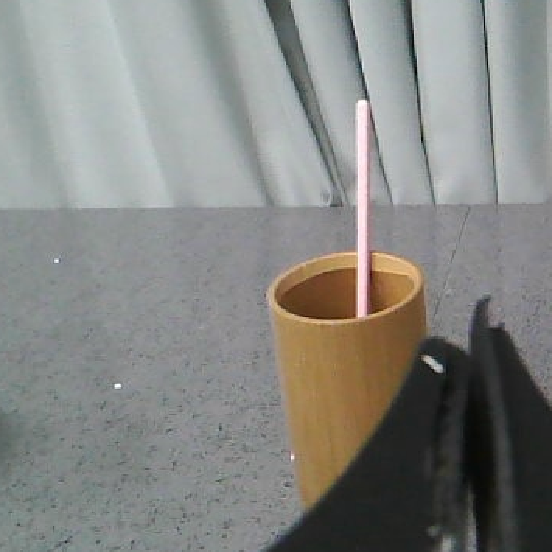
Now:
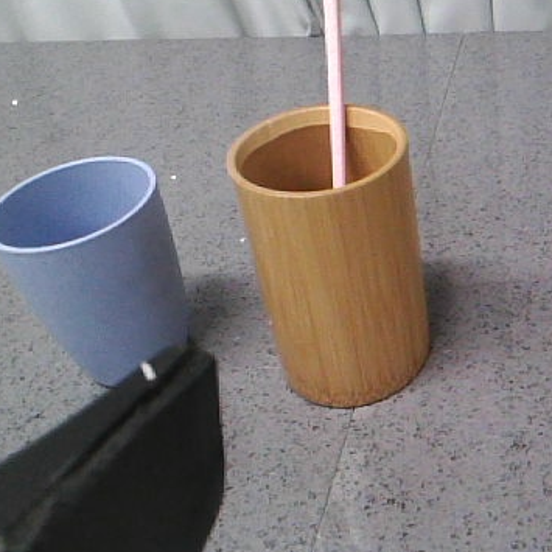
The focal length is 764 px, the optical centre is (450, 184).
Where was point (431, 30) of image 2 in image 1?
[440, 201]
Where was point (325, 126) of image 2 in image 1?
[352, 269]
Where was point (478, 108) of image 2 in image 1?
[483, 268]
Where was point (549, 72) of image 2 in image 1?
[548, 238]
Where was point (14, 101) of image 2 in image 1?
[56, 260]
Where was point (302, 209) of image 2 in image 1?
[332, 334]
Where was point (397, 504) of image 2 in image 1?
out of view
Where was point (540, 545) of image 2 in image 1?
out of view
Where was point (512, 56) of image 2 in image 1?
[514, 225]
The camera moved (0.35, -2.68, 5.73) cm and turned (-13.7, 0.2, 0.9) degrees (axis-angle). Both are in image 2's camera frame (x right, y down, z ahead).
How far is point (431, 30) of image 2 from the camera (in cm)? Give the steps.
Match in image 1: (440, 201)
Lens distortion: small
Without the rotation = (440, 201) rotated by (13.7, -0.2, -0.9) degrees = (436, 16)
Shift in y = 16 - 30 = -14 px
Pixels from centre = 16 - 184 = -168 px
Depth = (focal length * move down - pixels from centre * move ahead) / shift = (764 * (-2.68) - (-168) * 5.73) / (-14) = (-2047.52 - (-962.64)) / (-14) = -1084.88 / (-14) = 77.5 cm
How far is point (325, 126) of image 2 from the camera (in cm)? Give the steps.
Match in image 1: (352, 269)
Lens distortion: small
Without the rotation = (352, 269) rotated by (13.7, -0.2, -0.9) degrees = (349, 87)
Shift in y = 87 - 126 = -39 px
Pixels from centre = 87 - 184 = -97 px
Depth = (focal length * move down - pixels from centre * move ahead) / shift = (764 * (-2.68) - (-97) * 5.73) / (-39) = (-2047.52 - (-555.81)) / (-39) = -1491.71 / (-39) = 38.2 cm
